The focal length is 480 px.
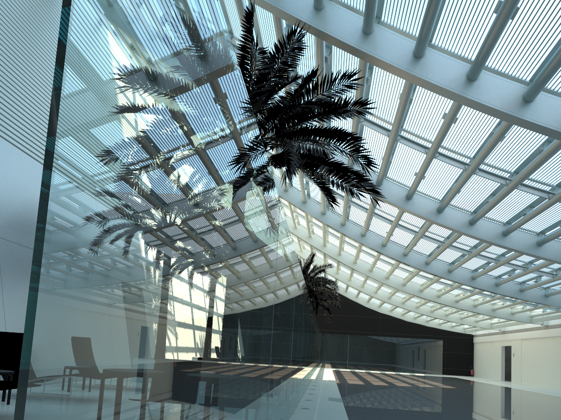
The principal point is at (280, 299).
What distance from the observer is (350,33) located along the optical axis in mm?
8116

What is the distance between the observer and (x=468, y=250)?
1654 cm

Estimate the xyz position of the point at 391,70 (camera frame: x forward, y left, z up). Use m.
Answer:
(8.11, -1.89, 3.89)

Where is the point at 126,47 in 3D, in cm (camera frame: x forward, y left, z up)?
(125, 40, 66)

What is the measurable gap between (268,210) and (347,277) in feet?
92.9

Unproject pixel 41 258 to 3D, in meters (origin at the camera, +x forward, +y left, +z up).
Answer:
(0.93, 0.46, 0.08)

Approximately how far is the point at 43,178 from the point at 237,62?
77.5 inches

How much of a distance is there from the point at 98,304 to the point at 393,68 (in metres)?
8.25

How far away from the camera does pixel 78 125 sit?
103 centimetres

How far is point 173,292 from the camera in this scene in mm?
1718

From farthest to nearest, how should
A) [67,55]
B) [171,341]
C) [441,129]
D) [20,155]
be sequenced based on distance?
[20,155] > [441,129] > [171,341] > [67,55]

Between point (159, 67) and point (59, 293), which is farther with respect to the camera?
point (159, 67)

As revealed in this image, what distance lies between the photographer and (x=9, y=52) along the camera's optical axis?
39.7 feet

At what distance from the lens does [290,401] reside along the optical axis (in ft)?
25.4

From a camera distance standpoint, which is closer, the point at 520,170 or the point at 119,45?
the point at 119,45

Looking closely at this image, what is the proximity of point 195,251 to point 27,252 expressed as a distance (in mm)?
11010

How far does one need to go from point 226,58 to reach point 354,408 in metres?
8.85

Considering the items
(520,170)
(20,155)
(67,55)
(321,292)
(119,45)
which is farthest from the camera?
(321,292)

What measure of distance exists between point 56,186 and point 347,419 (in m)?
7.99

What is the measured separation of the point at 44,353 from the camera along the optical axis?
95 centimetres

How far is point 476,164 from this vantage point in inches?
403

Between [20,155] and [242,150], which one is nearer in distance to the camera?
[242,150]

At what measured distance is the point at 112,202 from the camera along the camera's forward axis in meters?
1.21
